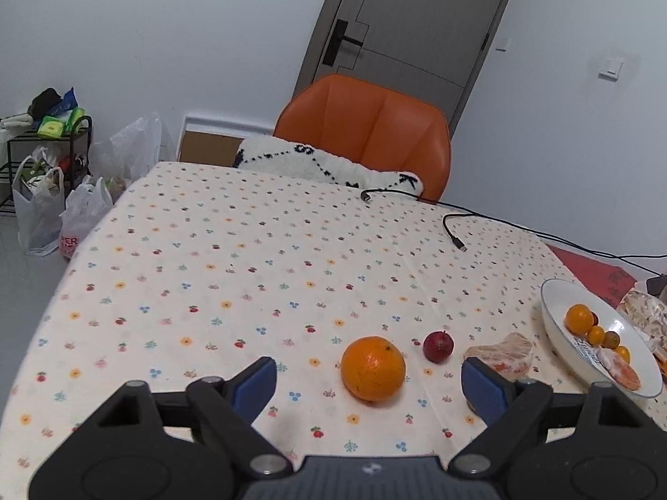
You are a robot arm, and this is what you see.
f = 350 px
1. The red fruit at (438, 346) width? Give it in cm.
About 2.4 cm across.
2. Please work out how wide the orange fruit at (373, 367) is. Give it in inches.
Somewhere near 1.6 in.
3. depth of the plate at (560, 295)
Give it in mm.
It's roughly 409 mm from the lens.
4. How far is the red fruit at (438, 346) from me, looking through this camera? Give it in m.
Roughly 0.268 m from the viewpoint.
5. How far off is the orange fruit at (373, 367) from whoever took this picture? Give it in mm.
About 208 mm from the camera.
